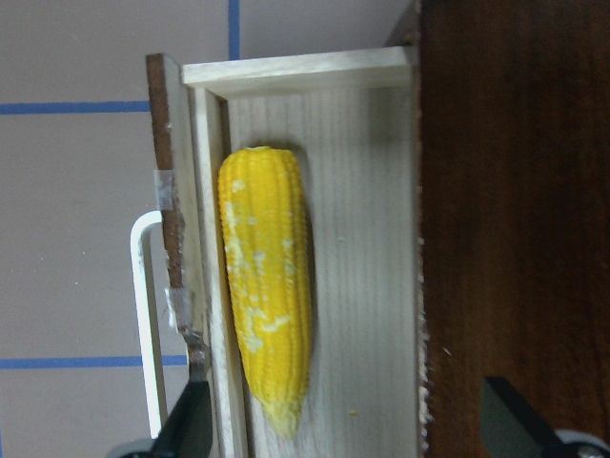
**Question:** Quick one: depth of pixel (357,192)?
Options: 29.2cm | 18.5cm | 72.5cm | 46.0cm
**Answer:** 29.2cm

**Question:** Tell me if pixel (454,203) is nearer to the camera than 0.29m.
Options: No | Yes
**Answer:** Yes

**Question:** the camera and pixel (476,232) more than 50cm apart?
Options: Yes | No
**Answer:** No

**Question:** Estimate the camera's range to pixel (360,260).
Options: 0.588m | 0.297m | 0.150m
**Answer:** 0.297m

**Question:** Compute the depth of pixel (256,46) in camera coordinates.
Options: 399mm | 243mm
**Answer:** 399mm

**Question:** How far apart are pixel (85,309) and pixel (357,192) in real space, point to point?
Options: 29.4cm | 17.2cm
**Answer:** 29.4cm

